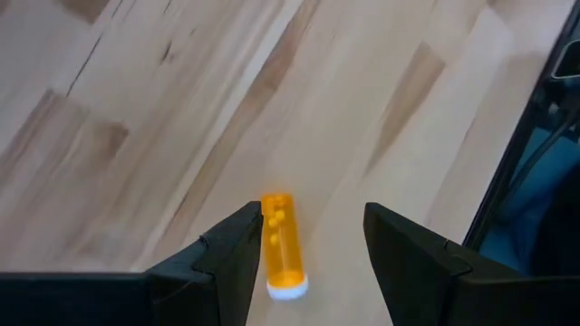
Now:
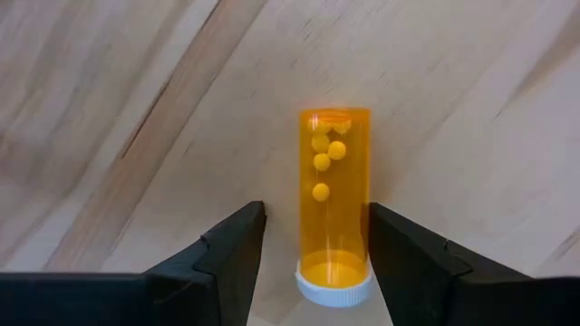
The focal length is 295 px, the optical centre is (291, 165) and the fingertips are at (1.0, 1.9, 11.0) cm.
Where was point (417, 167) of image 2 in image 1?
[321, 224]
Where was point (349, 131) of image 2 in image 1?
[284, 205]
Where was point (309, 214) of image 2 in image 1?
[268, 256]
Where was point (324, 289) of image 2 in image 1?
[281, 288]
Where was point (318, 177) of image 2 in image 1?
[272, 231]
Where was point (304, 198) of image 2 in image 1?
[266, 244]
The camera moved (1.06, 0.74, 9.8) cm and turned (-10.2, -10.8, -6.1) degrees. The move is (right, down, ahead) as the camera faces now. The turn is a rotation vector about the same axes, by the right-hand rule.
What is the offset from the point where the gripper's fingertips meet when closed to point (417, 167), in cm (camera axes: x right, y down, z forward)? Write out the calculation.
Same point in image 1: (321, 224)
Lens distortion: small
Without the rotation = (321, 224) rotated by (10.2, 10.8, 6.1) degrees = (374, 178)
Parallax in x = 374 − 417 = -43 px
Pixels from centre = 374 − 291 = 83 px
Depth = (focal length × move right − pixels from centre × move ahead) / parallax = (295 × 1.06 − 83 × 9.8) / (-43) = (312.7 − 813.4) / (-43) = -500.7 / (-43) = 11.6 cm
Right of the camera = (x − centre x) × depth / focal length = (417 − 291) × 11.6 / 295 = 5.0 cm
Down from the camera = (y − centre y) × depth / focal length = (167 − 165) × 11.6 / 295 = 0.1 cm
Offset = (right, down, depth) − fingertips = (5.0, 0.1, 11.6) − (1.0, 1.9, 11.0) = (4.0, -1.8, 0.6) cm
Between the fingers? maybe
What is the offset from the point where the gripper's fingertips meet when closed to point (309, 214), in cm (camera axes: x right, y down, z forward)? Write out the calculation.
Same point in image 1: (268, 256)
Lens distortion: small, but the shift is too small to rely on once the turn is undone
Depth ≈ 9.9 cm
Right of the camera = (x − centre x) × depth / focal length = (309 − 291) × 9.9 / 295 = 0.6 cm
Down from the camera = (y − centre y) × depth / focal length = (214 − 165) × 9.9 / 295 = 1.6 cm
Offset = (right, down, depth) − fingertips = (0.6, 1.6, 9.9) − (1.0, 1.9, 11.0) = (-0.4, -0.3, -1.1) cm
Between the fingers? yes
